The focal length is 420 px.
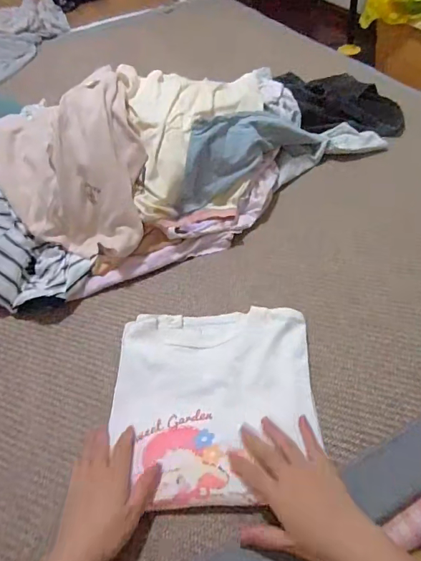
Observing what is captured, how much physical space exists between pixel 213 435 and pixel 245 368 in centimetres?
9.4

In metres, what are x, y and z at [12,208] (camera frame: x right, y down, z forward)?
(-0.340, -0.132, 0.737)

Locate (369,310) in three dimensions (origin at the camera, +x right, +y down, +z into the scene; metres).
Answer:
(0.241, 0.039, 0.629)

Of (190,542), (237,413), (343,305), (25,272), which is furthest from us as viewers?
(25,272)

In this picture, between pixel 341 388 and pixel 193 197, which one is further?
pixel 193 197

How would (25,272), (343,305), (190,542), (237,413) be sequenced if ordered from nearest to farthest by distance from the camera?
(190,542) → (237,413) → (343,305) → (25,272)

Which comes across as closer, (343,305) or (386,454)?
(386,454)

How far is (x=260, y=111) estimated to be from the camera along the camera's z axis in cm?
78.8

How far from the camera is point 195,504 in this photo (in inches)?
18.94

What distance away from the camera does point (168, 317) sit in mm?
646

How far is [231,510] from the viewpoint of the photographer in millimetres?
484

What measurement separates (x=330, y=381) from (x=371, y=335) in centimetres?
10.0

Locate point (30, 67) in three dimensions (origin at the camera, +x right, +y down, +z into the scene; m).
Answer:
(-0.669, -0.805, 1.509)

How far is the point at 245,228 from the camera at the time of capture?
750mm

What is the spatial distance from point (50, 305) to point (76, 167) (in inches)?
9.03

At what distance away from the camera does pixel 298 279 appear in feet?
2.202

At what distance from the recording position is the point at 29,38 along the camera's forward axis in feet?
5.014

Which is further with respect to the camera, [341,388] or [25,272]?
[25,272]

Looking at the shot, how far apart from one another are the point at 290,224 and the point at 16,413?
0.516 metres

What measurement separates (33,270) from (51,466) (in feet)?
1.068

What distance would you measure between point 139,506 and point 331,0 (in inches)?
102.13

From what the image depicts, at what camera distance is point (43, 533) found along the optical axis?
1.697 ft

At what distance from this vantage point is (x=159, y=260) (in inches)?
28.26
